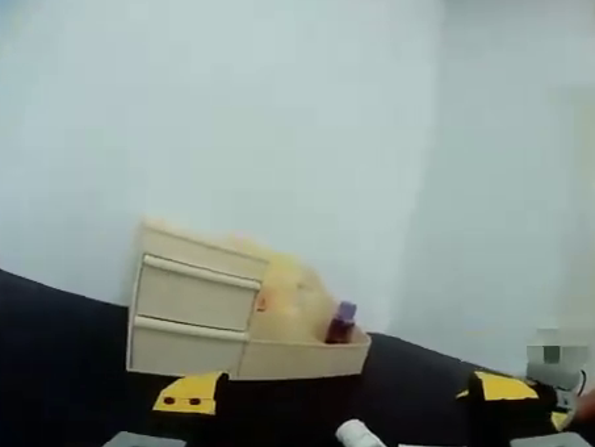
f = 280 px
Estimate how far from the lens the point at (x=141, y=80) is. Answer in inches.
14.6 in

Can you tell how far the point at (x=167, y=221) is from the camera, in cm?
42.5 cm

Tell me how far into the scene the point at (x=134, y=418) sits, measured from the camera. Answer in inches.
5.8 in

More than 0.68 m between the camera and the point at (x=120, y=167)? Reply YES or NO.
NO

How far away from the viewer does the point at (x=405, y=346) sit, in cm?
65.9 cm

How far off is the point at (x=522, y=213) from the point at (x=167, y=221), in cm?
80.6 cm

